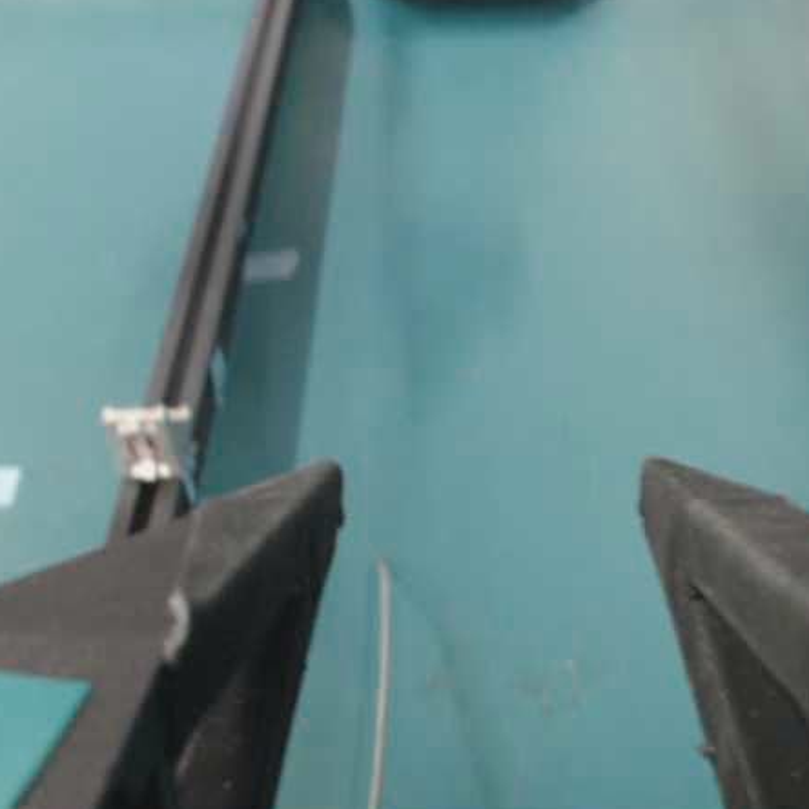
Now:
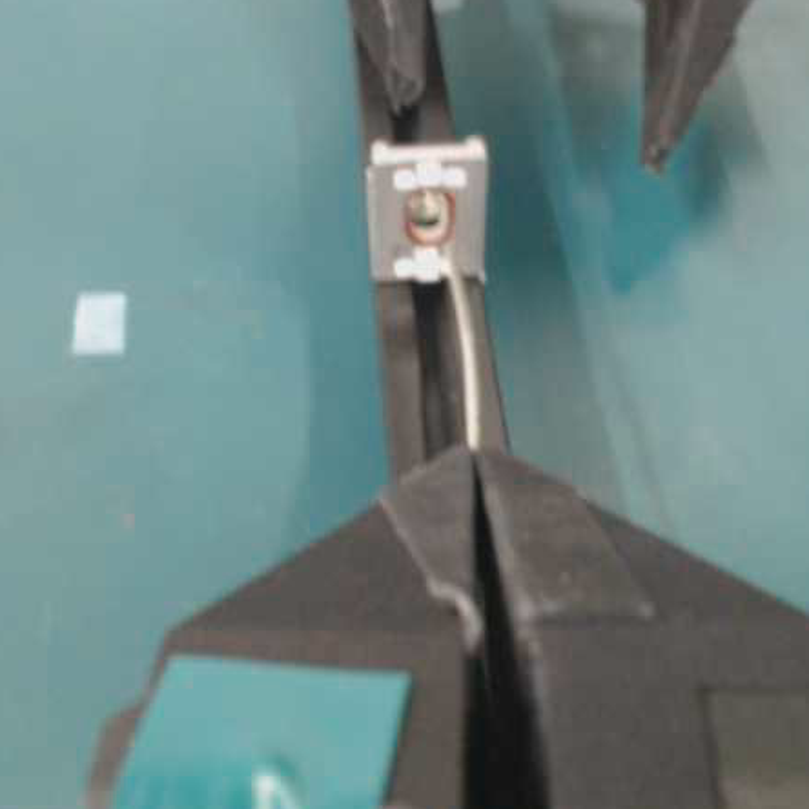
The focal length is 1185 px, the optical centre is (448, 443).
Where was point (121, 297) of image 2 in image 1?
[18, 470]
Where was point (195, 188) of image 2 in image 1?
[81, 400]
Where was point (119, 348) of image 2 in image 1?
[8, 502]
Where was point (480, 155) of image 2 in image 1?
[162, 416]
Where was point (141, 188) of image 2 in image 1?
[48, 398]
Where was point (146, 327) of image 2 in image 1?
[27, 489]
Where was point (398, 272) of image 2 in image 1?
[133, 474]
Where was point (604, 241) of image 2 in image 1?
[324, 445]
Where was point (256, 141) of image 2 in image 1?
[128, 368]
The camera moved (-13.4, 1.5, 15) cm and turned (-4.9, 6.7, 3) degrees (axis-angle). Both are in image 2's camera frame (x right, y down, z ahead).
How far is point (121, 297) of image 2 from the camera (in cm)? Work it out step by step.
Match in image 1: (18, 470)
Lens distortion: small
Corrected for the turn = (18, 470) rotated by (4.9, -6.7, -3) degrees = (-148, 395)
Shift in x = -148 - 121 = -269 px
Pixels from centre = -148 - 448 = -596 px
Depth = (focal length * move right - pixels from centre * move ahead) / shift = (1185 * (-13.4) - (-596) * 15) / (-269) = (-15879 - (-8940)) / (-269) = -6939 / (-269) = 25.8 cm
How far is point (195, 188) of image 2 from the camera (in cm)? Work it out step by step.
Match in image 1: (81, 400)
Lens distortion: small
Corrected for the turn = (81, 400) rotated by (4.9, -6.7, -3) degrees = (-85, 318)
Shift in x = -85 - 195 = -280 px
Pixels from centre = -85 - 448 = -533 px
Depth = (focal length * move right - pixels from centre * move ahead) / shift = (1185 * (-13.4) - (-533) * 15) / (-280) = (-15879 - (-7995)) / (-280) = -7884 / (-280) = 28.2 cm
